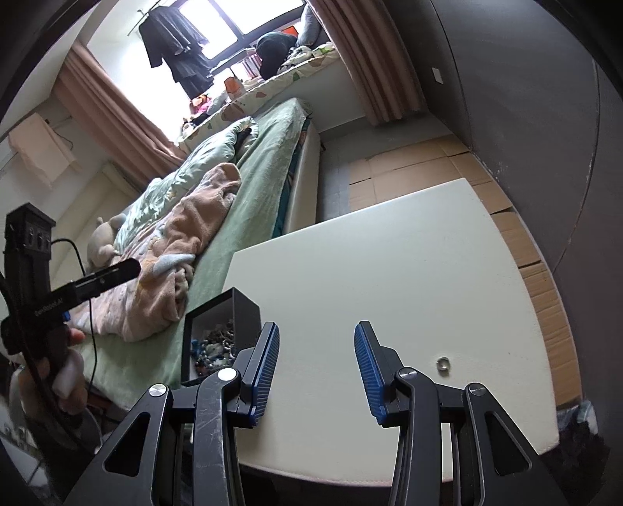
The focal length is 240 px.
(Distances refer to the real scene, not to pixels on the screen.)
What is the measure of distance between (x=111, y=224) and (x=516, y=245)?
7.121 feet

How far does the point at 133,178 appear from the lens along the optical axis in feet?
5.838

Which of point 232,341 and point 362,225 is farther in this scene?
point 362,225

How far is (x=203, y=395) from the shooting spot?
0.064 m

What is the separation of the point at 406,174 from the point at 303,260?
934mm

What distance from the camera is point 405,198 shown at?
330mm

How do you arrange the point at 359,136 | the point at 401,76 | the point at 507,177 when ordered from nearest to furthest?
the point at 507,177 → the point at 401,76 → the point at 359,136

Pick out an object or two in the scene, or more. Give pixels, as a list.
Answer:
- ring (443, 364)

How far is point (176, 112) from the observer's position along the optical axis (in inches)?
68.98

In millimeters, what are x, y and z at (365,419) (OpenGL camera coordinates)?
(48, -144, -192)

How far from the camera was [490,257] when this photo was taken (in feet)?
0.706

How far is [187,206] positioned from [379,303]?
56.5cm

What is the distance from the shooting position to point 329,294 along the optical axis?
0.988ft

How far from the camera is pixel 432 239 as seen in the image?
269 millimetres

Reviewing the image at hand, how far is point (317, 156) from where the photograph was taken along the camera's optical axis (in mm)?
1304

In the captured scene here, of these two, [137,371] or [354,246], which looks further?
[137,371]

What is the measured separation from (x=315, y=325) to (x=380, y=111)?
1.553 meters

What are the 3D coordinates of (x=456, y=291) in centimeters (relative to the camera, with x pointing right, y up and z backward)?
(14.8, -2.5, -22.0)
